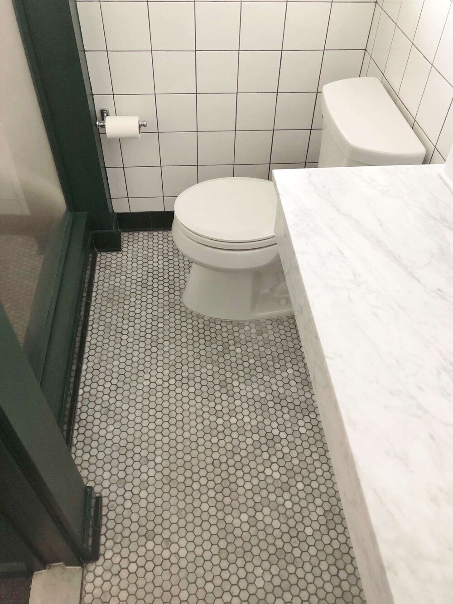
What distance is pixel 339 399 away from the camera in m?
0.64

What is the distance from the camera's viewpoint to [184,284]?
76.7 inches

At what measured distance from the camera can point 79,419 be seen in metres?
1.53

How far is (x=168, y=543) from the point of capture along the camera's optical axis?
1.29m

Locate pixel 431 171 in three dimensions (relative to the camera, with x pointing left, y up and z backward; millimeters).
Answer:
(-424, 269, -1022)

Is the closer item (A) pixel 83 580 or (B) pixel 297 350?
(A) pixel 83 580

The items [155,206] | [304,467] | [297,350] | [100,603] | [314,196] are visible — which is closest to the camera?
[314,196]

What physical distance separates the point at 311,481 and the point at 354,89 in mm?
1168

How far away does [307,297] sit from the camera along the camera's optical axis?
2.50 ft

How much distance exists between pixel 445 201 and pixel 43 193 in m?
1.18

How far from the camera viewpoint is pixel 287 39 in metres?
1.66

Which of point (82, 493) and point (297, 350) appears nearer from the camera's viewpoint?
point (82, 493)

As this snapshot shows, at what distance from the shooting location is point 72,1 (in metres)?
1.48

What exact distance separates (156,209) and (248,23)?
0.80 metres

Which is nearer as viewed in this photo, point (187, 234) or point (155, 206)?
point (187, 234)

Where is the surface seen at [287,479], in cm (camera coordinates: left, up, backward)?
(-17, -50, -141)

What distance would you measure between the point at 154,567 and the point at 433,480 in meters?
0.93

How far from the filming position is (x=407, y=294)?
0.77 metres

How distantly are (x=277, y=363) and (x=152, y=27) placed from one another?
1173 mm

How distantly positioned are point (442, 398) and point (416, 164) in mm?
804

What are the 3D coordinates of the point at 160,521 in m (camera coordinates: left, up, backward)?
(0.18, -0.59, -1.33)

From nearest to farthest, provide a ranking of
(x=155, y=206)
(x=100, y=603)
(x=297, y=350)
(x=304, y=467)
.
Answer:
(x=100, y=603)
(x=304, y=467)
(x=297, y=350)
(x=155, y=206)

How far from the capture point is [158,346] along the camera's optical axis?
67.7 inches
